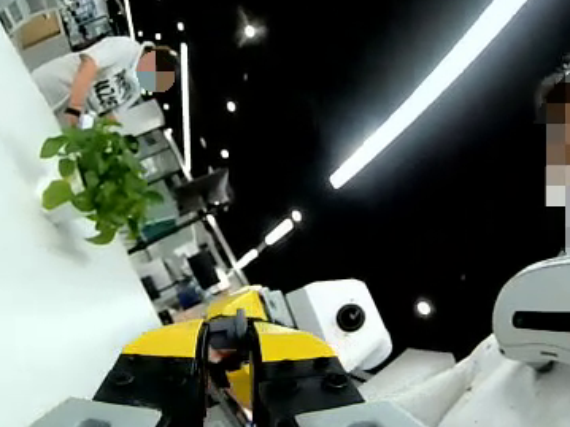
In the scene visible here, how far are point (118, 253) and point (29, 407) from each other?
3.968ft

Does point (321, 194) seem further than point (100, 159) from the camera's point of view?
Yes

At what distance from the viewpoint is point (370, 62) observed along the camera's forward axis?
250.1cm

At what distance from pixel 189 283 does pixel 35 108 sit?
3.597 metres

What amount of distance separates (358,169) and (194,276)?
2.637 metres

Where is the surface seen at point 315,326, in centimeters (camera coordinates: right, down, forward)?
(2.5, 8.6, 24.8)

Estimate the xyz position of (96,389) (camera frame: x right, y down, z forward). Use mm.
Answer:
(-328, 340, 489)

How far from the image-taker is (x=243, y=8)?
11.234 ft

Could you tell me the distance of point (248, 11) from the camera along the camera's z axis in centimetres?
338.5

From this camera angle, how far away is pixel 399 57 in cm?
225.5

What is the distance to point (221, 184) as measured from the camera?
6.873 ft

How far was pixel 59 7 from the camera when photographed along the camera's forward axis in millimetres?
2182

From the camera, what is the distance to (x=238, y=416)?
2.389 metres

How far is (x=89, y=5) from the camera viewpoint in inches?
170.72

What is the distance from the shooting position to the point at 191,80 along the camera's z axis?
16.204 ft

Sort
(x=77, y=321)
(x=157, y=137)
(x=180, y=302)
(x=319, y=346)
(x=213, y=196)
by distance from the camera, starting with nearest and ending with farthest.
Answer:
(x=319, y=346) → (x=77, y=321) → (x=213, y=196) → (x=180, y=302) → (x=157, y=137)

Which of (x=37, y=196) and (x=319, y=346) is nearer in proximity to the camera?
(x=319, y=346)

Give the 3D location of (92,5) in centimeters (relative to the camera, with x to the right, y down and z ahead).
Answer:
(-326.3, -367.2, 437.4)

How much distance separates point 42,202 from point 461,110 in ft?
7.845

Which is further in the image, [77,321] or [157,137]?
[157,137]

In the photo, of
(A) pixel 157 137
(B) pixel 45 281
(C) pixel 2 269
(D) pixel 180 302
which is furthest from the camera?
(A) pixel 157 137

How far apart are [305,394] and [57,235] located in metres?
0.843

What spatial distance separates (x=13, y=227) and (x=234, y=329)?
575 millimetres
